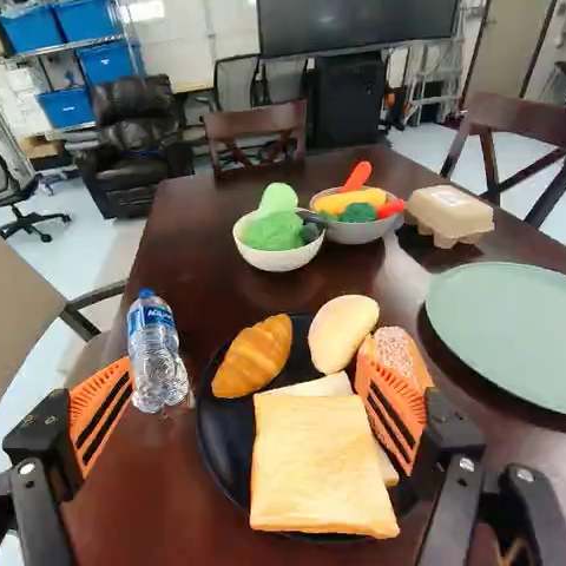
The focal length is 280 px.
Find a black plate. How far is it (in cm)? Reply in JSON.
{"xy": [224, 419], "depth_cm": 31.0}
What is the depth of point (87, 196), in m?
3.066
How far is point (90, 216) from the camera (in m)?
2.636
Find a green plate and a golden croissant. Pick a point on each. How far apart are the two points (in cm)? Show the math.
Green plate: at (528, 327), depth ≈ 35.7 cm
Golden croissant: at (255, 359), depth ≈ 32.7 cm
Offset across the image ≈ 36.1 cm
Depth offset = 35.7 - 32.7 = 3.0 cm
Straight-line distance = √(offset across the image² + depth offset²) = √(36.1² + 3.0²) = 36.2 cm
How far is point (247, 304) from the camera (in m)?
0.454
